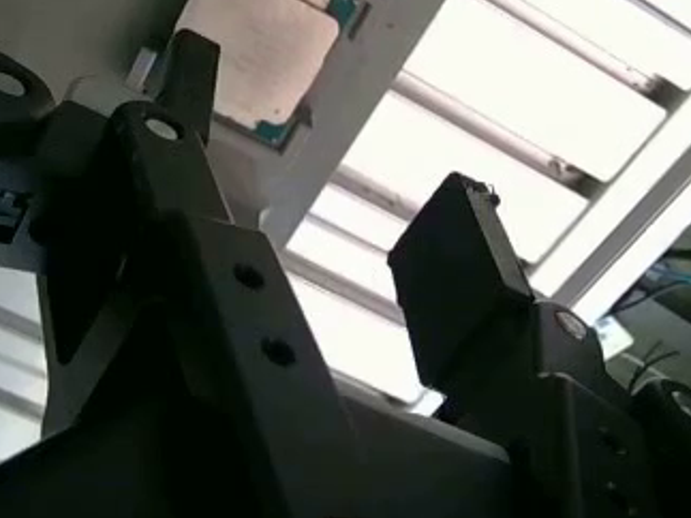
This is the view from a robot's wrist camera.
1. How far does the camera sit from pixel column 418, row 48 in inches? Digits only.
10.5
2. If you stretched a string from the cpu at pixel column 266, row 43 straight to pixel column 229, row 78, how long would it be in inches? Digits only.
0.6
3. Depth to the cpu at pixel column 266, row 43, please. (in inches) Digits only.
9.5
4. Which would the camera see as farther away: pixel column 533, row 379 or pixel column 229, row 78?
pixel column 229, row 78
5. depth of pixel column 217, row 105
(in inches) Digits only.
10.0
6. How far does the camera sit from pixel column 300, row 195 in inches? Digits only.
11.4
7. In terms of distance to the camera, which is greater: pixel column 22, row 463 or pixel column 452, row 88?
pixel column 452, row 88
